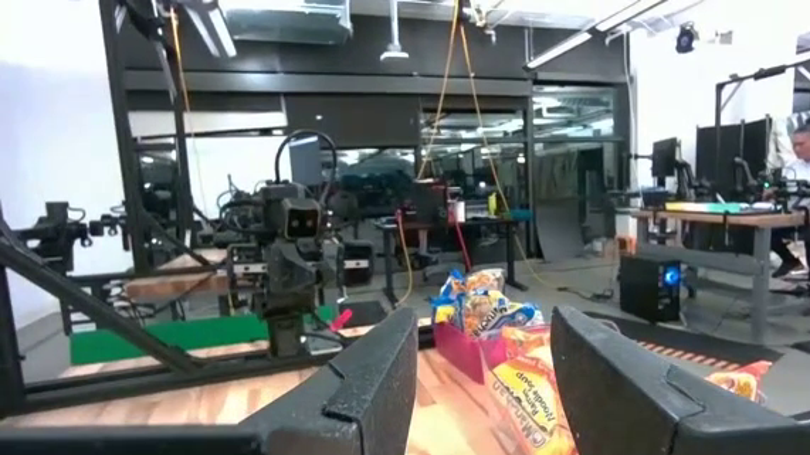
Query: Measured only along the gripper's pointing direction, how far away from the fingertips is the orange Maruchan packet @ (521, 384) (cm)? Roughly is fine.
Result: 30cm
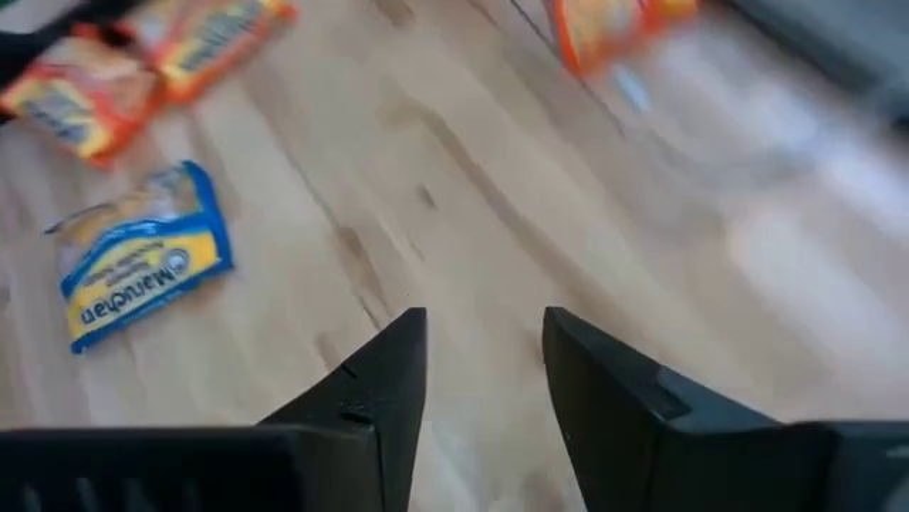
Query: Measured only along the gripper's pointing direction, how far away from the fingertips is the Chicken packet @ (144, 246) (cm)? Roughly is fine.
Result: 24cm
